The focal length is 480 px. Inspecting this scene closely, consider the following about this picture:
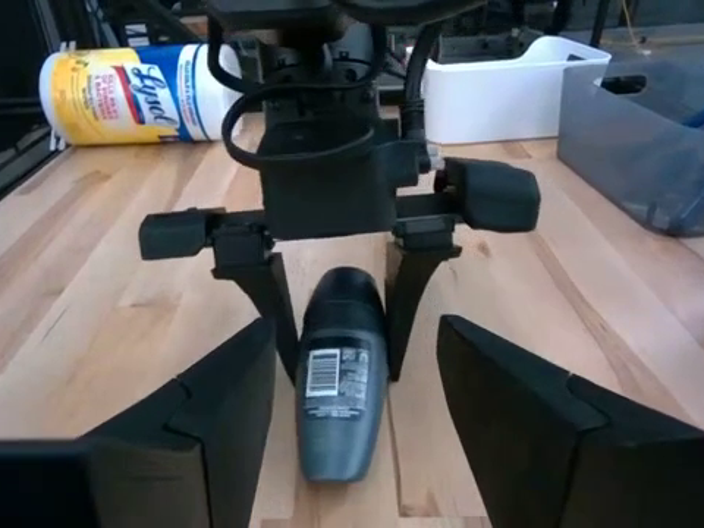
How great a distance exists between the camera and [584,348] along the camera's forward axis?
27.4cm

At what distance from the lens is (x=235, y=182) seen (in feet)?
1.536

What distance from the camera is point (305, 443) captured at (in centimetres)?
20.7

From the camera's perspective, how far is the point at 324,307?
246 millimetres

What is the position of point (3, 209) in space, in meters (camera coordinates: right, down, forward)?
(-0.335, -0.053, 0.435)

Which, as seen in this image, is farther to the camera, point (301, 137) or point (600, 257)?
point (600, 257)

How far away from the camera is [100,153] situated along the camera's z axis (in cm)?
55.1

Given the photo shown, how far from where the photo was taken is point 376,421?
21.7 cm

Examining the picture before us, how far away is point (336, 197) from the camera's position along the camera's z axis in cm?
17.6

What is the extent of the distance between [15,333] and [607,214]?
444 mm

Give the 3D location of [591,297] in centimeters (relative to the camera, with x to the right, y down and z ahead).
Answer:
(15.2, 2.1, 31.2)

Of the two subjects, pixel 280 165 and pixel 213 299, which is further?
pixel 213 299

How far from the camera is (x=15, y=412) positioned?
240 millimetres

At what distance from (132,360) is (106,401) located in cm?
3.0

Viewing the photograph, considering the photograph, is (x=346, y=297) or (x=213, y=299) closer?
(x=346, y=297)

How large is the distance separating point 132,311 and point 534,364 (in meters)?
0.286

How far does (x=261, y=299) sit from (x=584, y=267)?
230 mm
